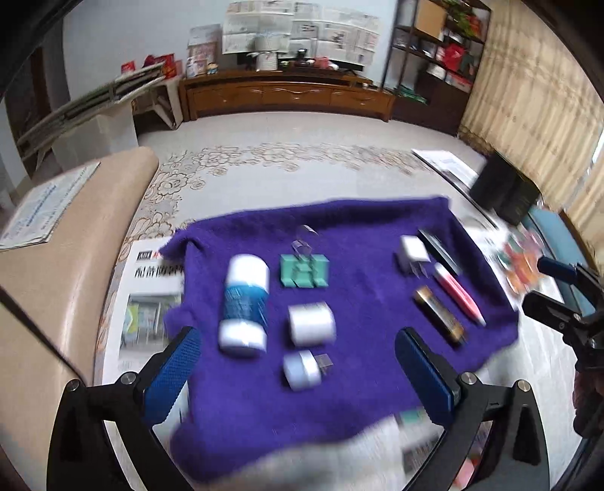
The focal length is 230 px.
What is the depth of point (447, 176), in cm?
39.8
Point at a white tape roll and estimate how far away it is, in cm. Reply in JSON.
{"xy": [311, 324], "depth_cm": 17.0}
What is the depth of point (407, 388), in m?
0.164
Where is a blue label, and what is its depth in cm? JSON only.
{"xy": [245, 304], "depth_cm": 16.8}
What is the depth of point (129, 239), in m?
0.244
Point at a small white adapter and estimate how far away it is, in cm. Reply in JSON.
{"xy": [304, 370], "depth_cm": 15.3}
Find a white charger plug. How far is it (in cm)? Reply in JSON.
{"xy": [413, 255], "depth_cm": 22.2}
